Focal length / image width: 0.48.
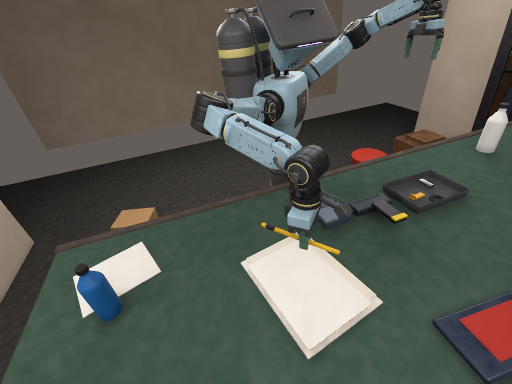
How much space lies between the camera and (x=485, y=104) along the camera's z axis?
2266 mm

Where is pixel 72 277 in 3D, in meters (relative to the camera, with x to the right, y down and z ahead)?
(-0.578, 0.269, 0.800)

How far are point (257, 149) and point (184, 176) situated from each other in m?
2.668

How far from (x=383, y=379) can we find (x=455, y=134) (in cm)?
307.1

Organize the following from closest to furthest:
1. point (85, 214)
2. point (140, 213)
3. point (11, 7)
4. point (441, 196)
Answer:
point (441, 196) → point (140, 213) → point (85, 214) → point (11, 7)

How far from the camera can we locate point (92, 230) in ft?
7.724

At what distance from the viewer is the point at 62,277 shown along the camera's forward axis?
80.4 cm

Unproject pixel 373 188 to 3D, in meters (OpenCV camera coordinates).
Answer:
(0.483, -0.014, 1.045)

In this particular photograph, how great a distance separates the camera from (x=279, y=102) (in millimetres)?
951

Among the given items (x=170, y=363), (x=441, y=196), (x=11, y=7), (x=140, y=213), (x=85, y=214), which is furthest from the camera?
(x=11, y=7)

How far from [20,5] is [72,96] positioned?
46.22 inches

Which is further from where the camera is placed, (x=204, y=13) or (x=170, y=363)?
(x=204, y=13)

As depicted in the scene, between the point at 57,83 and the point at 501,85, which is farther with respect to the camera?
the point at 57,83

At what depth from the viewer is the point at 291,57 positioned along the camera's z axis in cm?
92.1

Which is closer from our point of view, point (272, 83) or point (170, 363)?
point (170, 363)

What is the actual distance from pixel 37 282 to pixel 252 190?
190.1 centimetres

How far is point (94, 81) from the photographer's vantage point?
4.004 metres

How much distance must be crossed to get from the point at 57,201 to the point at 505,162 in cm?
375.0

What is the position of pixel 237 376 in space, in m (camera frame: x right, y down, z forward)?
(-0.039, 0.388, 0.534)

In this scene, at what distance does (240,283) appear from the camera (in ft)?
2.375

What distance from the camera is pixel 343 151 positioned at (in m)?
3.206

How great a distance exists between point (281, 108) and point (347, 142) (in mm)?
2716

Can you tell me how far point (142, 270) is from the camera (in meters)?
0.793
